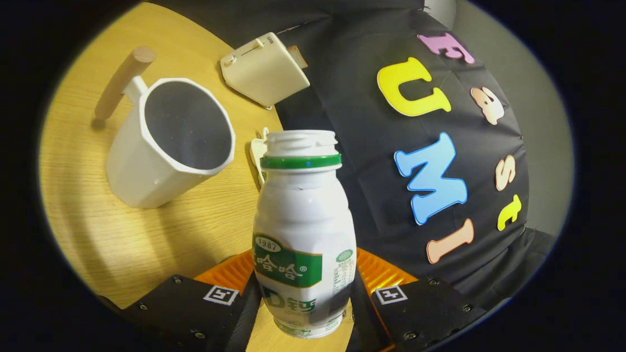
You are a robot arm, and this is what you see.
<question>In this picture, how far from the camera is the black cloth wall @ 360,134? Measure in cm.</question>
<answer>~67.1 cm</answer>
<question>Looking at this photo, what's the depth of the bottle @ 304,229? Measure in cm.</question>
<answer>~7.6 cm</answer>
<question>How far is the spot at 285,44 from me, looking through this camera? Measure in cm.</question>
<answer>~69.9 cm</answer>
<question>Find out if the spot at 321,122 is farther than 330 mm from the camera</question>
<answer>yes</answer>
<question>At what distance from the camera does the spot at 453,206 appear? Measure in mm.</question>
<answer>~615 mm</answer>
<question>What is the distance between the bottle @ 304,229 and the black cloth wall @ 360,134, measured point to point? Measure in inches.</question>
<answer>~25.9 in</answer>
